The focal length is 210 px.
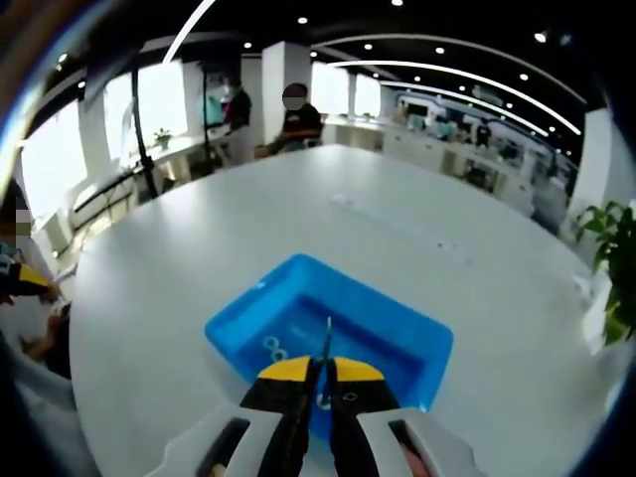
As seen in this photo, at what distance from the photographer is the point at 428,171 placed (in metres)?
0.716

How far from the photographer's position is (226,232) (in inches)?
13.50

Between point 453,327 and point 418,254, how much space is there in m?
0.135

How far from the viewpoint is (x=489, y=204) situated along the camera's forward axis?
0.529 meters

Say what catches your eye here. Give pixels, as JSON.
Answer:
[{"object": "tweezers", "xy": [327, 344]}]

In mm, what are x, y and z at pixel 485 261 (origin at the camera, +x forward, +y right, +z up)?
(298, 299, -13)

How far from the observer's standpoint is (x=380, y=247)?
318 mm

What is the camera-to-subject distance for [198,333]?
192mm

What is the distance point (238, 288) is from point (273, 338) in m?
0.086

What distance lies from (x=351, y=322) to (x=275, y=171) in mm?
542

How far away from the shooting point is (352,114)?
4.446m

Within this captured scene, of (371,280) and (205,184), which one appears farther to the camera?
(205,184)

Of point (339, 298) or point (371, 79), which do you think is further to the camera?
point (371, 79)

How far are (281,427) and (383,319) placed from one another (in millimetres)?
151

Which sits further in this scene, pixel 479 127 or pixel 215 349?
pixel 479 127

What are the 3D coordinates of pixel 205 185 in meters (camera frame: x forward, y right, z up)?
(0.538, -0.344, 0.207)

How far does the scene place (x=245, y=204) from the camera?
425 mm

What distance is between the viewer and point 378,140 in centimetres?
306.0
